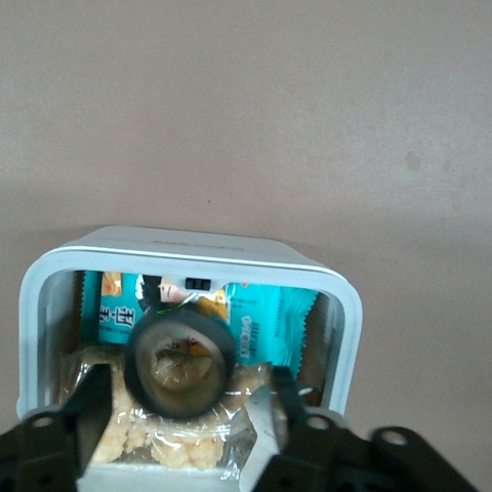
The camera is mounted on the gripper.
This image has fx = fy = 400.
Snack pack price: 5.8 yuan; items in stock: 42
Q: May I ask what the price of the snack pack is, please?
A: 5.8 yuan
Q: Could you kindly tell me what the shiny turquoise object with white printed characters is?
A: It looks like a packet of packaged food, probably a snack.
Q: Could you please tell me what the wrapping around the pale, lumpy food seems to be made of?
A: It seems to be made of clear plastic.
Q: Along the approach axis only, how far from the fingertips to the bin at (x=345, y=327)?
A: 0.009 m
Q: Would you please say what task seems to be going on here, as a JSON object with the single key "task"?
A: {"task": "picking up or placing an item in a container with a gripper"}
Q: In the left-right direction, how far is the bin at (x=345, y=327) from the fingers?
A: right 0.067 m
